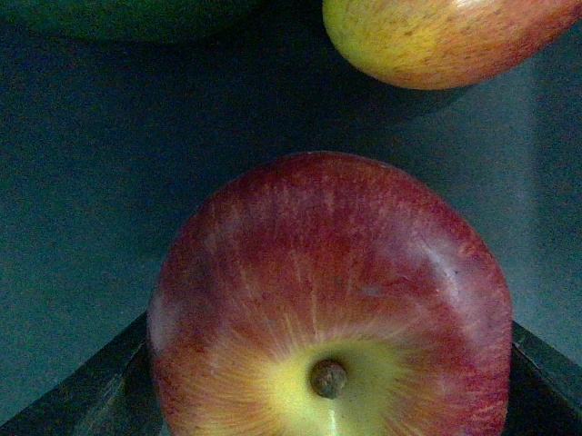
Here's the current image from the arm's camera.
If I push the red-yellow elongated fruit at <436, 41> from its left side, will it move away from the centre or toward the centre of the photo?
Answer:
Away from the centre.
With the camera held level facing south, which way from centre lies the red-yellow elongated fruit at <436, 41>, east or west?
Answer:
West.
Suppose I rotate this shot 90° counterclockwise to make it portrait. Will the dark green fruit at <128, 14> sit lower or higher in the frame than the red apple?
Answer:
Lower.
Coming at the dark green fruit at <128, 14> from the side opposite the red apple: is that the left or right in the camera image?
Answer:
Left.
